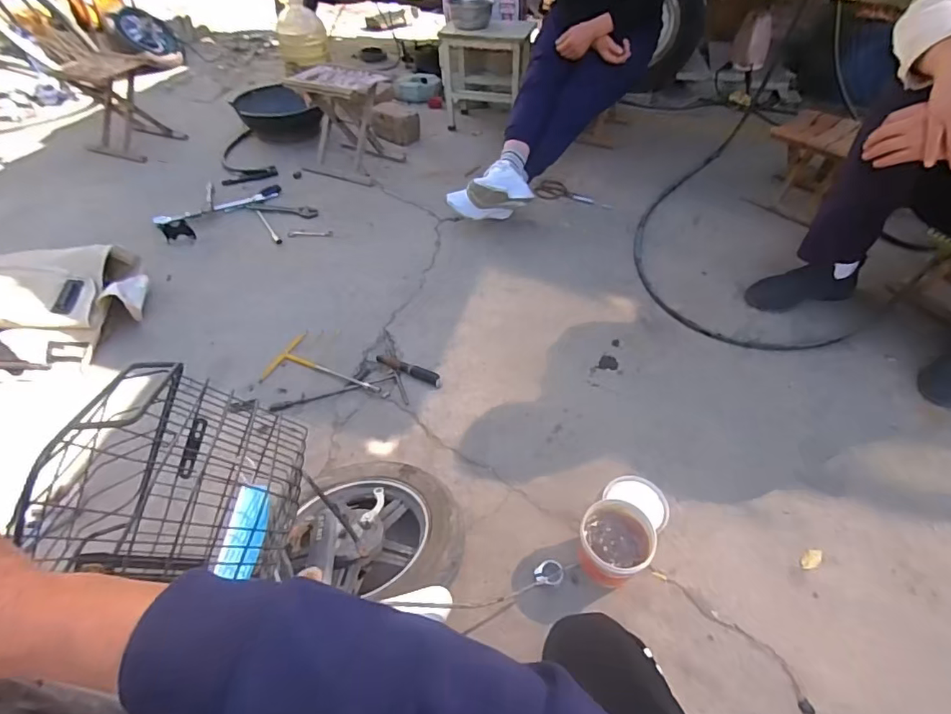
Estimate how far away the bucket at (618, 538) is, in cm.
88.6
